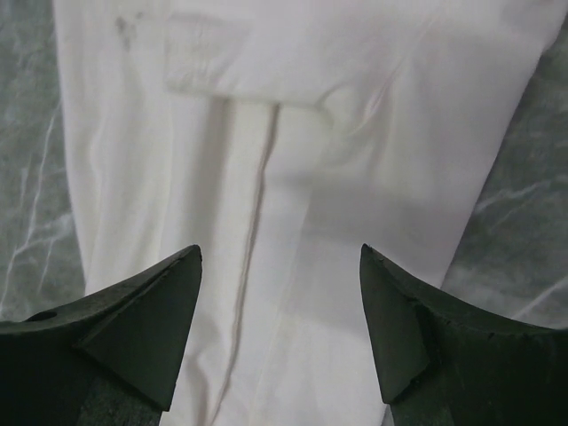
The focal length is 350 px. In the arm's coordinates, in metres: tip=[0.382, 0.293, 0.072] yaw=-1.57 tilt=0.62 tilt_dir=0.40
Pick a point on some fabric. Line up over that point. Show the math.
Fabric: pixel (279, 135)
Going straight down, the gripper lands at: (307, 216)
Offset right in the image ≈ -0.016 m
Offset up in the image ≈ 0.044 m
Image right, in the arm's axes = (cos(yaw), sin(yaw)) = (cos(-1.57), sin(-1.57)) = (0.001, -1.000)
Image up, in the arm's axes = (-sin(yaw), cos(yaw)) = (1.000, 0.001)
Move = offset right × image right + offset up × image up = -0.016 × (0.001, -1.000) + 0.044 × (1.000, 0.001) = (0.044, 0.016) m
Target = tip + move = (0.382, 0.293) + (0.044, 0.016) = (0.426, 0.309) m
Distance to move = √(0.044² + 0.016²) = 0.047 m
Lined up to begin with (within 0.02 m)? 0.047 ≥ 0.02, so no
